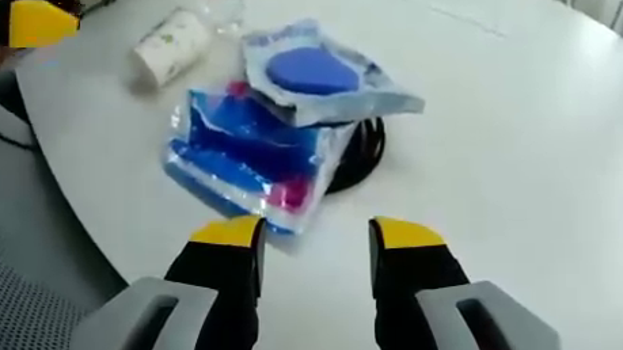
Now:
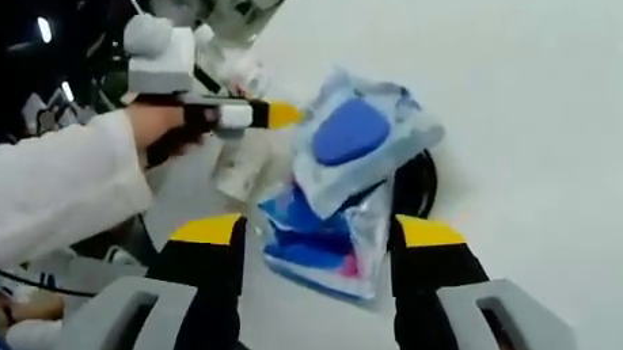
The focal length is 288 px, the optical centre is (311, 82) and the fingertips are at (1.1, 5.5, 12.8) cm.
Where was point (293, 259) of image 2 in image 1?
[208, 168]
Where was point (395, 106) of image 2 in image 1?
[364, 73]
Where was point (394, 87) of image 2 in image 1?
[363, 59]
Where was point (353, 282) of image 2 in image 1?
[282, 214]
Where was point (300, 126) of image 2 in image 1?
[251, 46]
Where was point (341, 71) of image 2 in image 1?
[313, 22]
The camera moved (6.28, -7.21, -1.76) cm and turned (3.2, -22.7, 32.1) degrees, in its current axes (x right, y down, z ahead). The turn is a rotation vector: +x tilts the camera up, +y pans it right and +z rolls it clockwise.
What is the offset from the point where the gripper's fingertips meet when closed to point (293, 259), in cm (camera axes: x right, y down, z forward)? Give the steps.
In image 1: (208, 168)
Lens distortion: large, but it mostly cancels out here
Corrected for the turn = (208, 168) rotated by (-3.2, 22.7, -32.1) degrees = (384, 193)
Disparity in x = 384 − 293 = 91 px
Pixels from centre = 384 − 311 = 73 px
Depth = (focal length × move right − pixels from centre × move ahead) ÷ disparity = (288 × 6.28 − 73 × (-1.76)) ÷ 91 = (1808.64 − (-128.48)) ÷ 91 = 1937.12 ÷ 91 = 21.3 cm
Right of the camera ≈ -1.5 cm
Down from the camera ≈ 15.3 cm
From the fingertips = (right, down, depth) − fingertips = (-1.5, 15.3, 21.3) − (1.1, 5.5, 12.8) = (-2.6, 9.8, 8.5) cm
Between the fingers? no
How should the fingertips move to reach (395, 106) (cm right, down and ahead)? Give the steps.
In image 1: (364, 73)
Lens distortion: small
Corrected for the turn = (364, 73) rotated by (-3.2, 22.7, -32.1) degrees = (480, 22)
Disparity in x = 480 − 395 = 85 px
Pixels from centre = 480 − 311 = 169 px
Depth = (focal length × move right − pixels from centre × move ahead) ÷ disparity = (288 × 6.28 − 169 × (-1.76)) ÷ 85 = (1808.64 − (-297.44)) ÷ 85 = 2106.08 ÷ 85 = 24.8 cm
Right of the camera ≈ 7.5 cm
Down from the camera ≈ 2.1 cm
From the fingertips = (right, down, depth) − fingertips = (7.5, 2.1, 24.8) − (1.1, 5.5, 12.8) = (6.4, -3.4, 12.0) cm
Between the fingers? no
